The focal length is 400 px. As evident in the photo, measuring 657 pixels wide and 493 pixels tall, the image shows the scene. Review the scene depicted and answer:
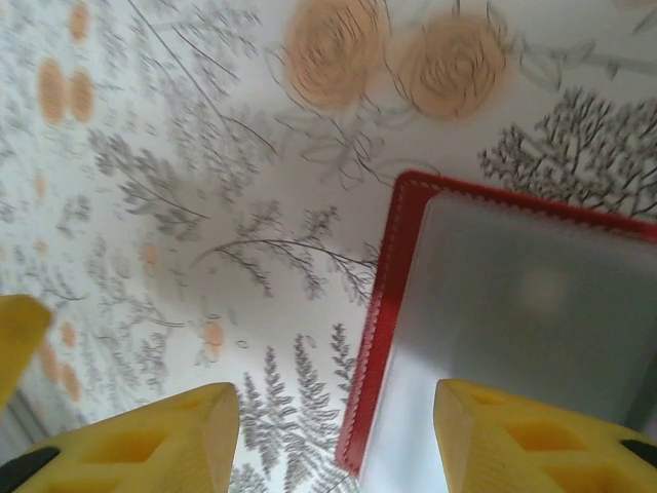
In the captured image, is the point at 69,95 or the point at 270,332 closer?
the point at 270,332

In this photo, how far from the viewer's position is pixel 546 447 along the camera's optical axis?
0.236 feet

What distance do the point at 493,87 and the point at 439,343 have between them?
70 mm

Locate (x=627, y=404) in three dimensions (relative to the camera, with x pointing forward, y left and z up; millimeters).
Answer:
(88, -66, -35)

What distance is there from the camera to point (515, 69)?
9.7 centimetres

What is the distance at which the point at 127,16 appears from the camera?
19.0 centimetres

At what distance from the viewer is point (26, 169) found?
290 millimetres

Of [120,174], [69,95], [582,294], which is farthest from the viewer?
[69,95]

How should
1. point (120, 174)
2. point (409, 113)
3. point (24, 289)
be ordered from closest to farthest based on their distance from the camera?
point (409, 113) < point (120, 174) < point (24, 289)

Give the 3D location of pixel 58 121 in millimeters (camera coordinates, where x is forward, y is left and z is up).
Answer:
(249, 172, 78)

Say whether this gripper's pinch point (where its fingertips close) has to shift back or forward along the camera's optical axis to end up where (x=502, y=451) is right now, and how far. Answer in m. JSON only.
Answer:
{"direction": "back", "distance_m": 0.033}

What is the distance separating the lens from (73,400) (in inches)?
11.65

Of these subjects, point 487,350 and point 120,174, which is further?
point 120,174

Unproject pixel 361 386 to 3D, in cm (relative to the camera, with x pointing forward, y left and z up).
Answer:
(13.7, -1.0, -4.8)

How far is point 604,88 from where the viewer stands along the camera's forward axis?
88 millimetres

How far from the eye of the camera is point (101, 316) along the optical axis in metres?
0.249

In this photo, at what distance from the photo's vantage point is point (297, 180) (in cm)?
14.2

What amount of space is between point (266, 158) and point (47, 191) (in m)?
0.210

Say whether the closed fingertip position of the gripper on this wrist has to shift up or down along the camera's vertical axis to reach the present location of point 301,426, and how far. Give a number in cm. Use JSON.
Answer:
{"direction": "down", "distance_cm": 3.6}

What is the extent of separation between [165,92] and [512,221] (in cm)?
15.8

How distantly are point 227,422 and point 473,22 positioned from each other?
11.3 centimetres

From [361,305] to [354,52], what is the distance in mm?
80

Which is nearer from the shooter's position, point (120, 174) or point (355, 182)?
point (355, 182)

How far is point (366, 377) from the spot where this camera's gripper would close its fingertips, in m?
0.044

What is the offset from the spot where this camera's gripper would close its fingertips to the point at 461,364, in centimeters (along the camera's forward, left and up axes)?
(1.7, -3.5, 0.3)

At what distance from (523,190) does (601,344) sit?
0.040 meters

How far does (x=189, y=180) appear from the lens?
0.586ft
